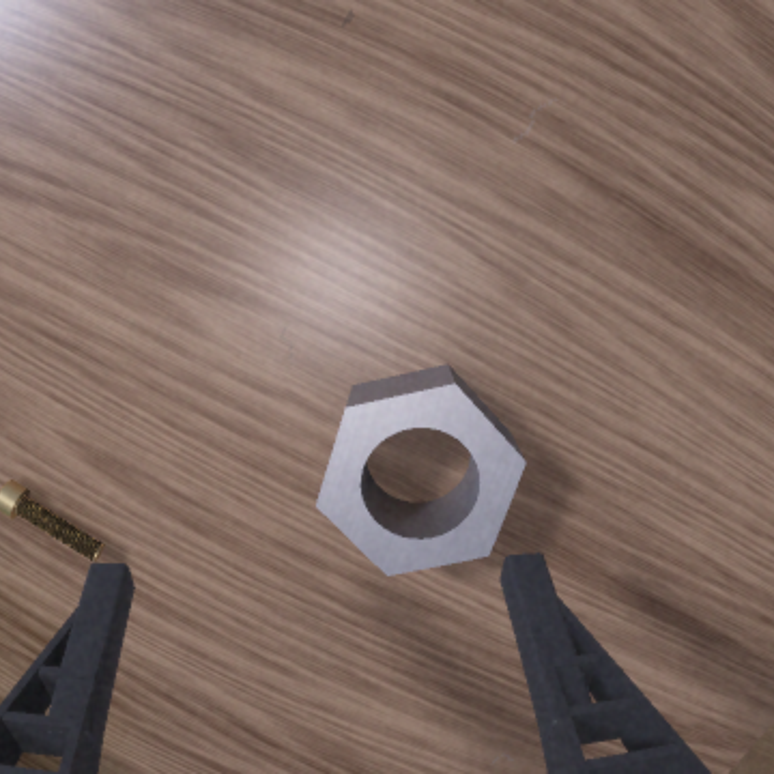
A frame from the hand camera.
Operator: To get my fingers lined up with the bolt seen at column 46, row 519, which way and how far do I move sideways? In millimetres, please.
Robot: 70 millimetres to the left
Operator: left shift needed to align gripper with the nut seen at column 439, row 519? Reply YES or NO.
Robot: NO
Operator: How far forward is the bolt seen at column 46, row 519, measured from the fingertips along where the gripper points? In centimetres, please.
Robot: 4.5 centimetres
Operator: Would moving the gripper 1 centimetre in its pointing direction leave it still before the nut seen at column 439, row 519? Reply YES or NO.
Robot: YES
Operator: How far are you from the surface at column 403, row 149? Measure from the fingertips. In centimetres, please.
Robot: 9.1 centimetres
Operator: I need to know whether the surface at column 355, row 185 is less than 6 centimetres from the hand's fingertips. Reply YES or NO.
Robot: NO
